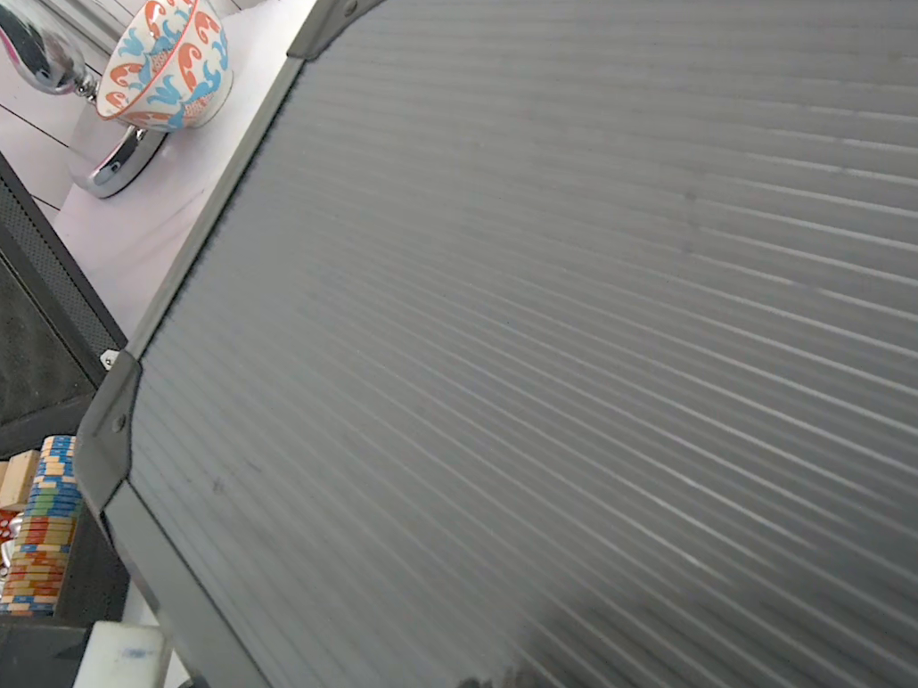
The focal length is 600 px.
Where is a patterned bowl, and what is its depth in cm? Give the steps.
Location: (163, 79)
Endpoints: (140, 126), (209, 1)
Size in pixels = sqrt((209 - 140)**2 + (126 - 1)**2) = 143 px
Real size ~ 10.4 cm
Distance = focal length * real size / size in pixels = 600 * 10.4 / 143 = 43.6 cm
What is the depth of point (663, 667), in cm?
9.8
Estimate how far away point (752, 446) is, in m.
0.100
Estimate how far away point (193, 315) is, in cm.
19.4
